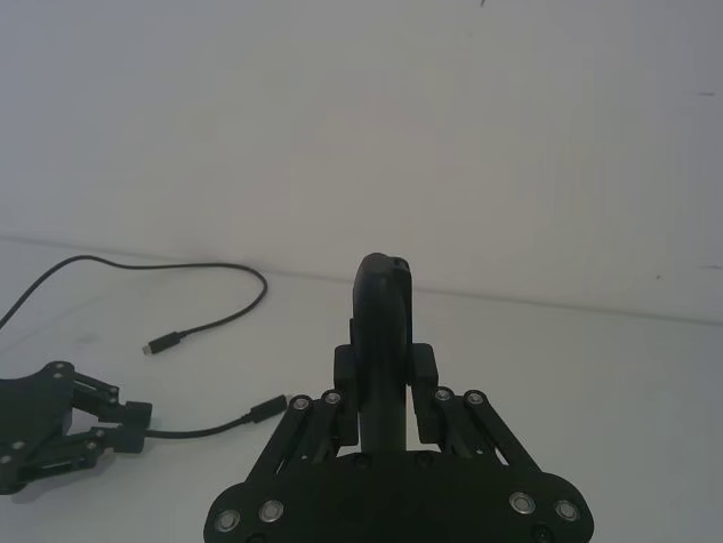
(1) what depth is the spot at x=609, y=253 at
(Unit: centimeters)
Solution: 51.9
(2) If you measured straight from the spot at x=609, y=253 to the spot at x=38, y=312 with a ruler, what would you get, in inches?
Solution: 26.6
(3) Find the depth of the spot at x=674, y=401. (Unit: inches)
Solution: 17.0
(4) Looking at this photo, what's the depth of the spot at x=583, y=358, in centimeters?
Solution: 48.2
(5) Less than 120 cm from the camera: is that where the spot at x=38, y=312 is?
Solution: yes
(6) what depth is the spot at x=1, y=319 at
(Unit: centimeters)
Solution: 50.0
